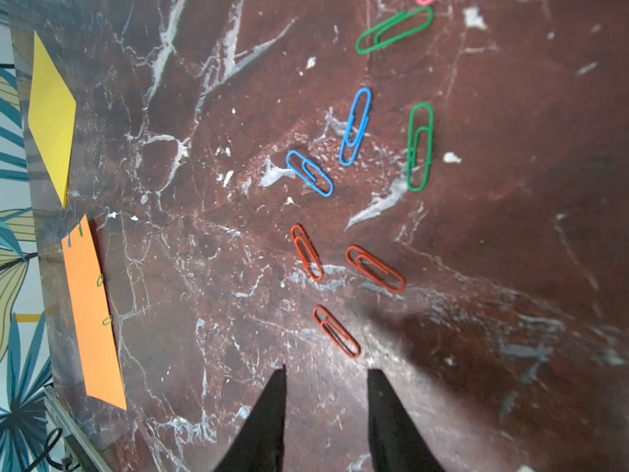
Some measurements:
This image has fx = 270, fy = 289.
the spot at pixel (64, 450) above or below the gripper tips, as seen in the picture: below
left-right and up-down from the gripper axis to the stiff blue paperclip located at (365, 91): right: 1.5 centimeters, up: 8.8 centimeters
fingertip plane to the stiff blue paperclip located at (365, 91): 5.7 centimeters
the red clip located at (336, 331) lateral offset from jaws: right: 0.4 centimeters
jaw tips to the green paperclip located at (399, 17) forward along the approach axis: 5.7 centimeters
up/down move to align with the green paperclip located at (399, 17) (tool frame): up: 11.0 centimeters
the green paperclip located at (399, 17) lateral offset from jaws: right: 2.6 centimeters
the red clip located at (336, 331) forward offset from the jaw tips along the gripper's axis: 3.0 centimeters
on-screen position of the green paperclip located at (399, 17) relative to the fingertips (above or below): above
